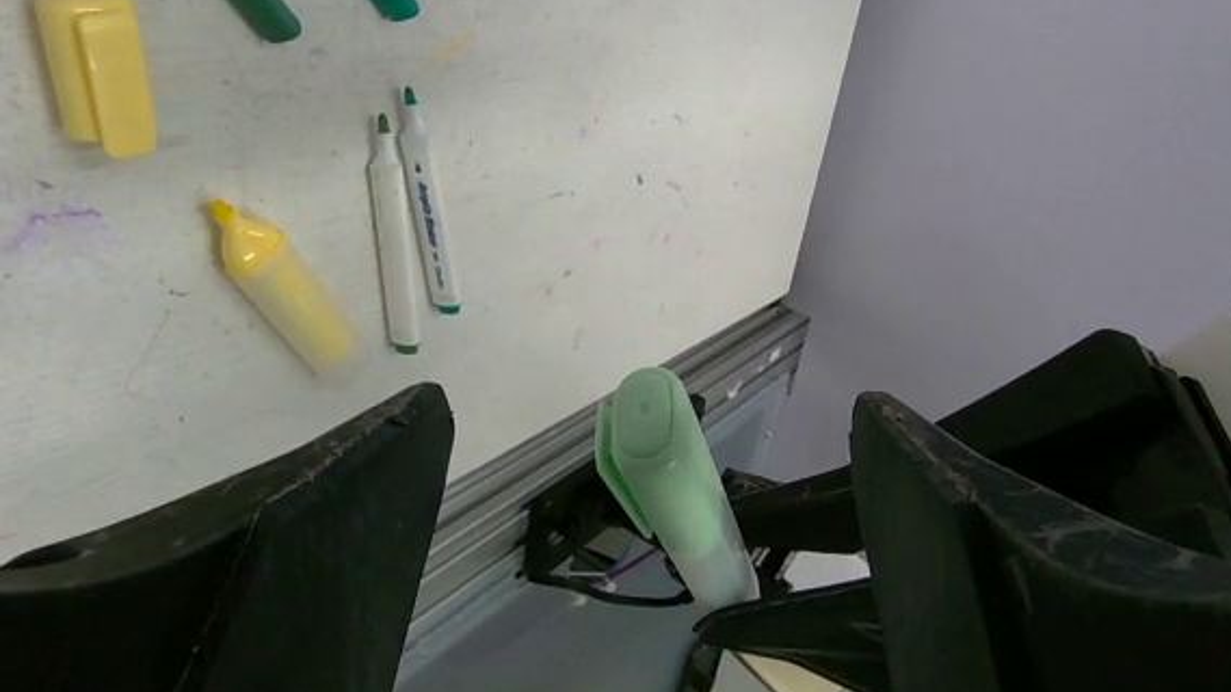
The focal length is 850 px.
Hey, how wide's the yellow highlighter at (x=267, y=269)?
2.3 cm.
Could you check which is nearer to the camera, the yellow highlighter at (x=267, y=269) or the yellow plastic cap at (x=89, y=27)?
The yellow plastic cap.
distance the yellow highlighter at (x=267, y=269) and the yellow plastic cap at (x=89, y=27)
10.0 cm.
